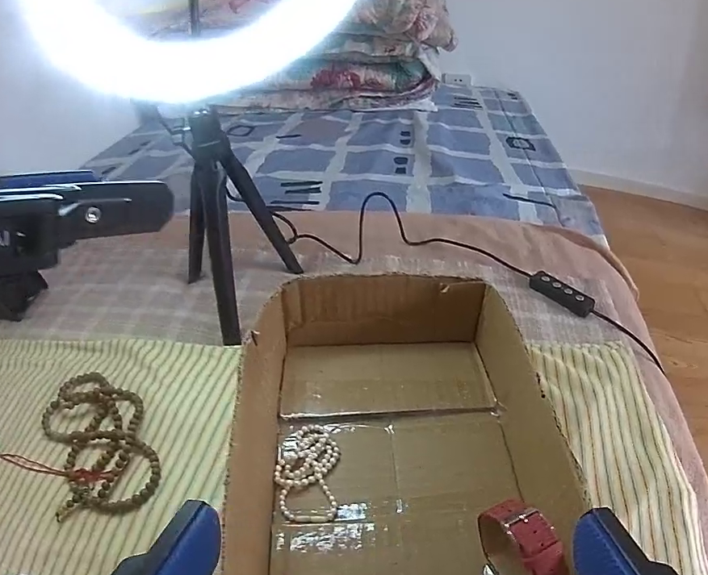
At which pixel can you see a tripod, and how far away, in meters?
[208, 140], 0.384 meters

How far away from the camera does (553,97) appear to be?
4.875 ft

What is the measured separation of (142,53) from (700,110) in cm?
176.1

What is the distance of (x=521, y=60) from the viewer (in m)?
1.440

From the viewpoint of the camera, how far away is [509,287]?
47.8 cm

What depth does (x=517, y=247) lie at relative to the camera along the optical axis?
54.5 cm

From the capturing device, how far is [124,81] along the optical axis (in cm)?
33.4

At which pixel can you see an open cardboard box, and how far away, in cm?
(260, 422), 29.9 cm

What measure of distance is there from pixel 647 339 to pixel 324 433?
0.339 m

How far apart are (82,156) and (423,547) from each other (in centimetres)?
109.6

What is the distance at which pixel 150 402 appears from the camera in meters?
0.360

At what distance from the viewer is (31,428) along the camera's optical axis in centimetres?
33.8

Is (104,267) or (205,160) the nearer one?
(205,160)

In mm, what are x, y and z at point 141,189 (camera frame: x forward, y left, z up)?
(160, 73, 36)

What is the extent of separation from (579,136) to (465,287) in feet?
4.765

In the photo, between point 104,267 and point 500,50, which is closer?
point 104,267

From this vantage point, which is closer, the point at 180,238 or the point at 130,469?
the point at 130,469

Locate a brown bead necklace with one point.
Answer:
[106, 446]

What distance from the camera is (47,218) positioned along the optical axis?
0.357 ft

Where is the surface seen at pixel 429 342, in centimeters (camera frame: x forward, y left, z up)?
(40.0, -6.1, -4.4)

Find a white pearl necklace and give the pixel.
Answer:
[308, 470]

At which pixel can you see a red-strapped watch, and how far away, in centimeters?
(526,551), 18.9 centimeters
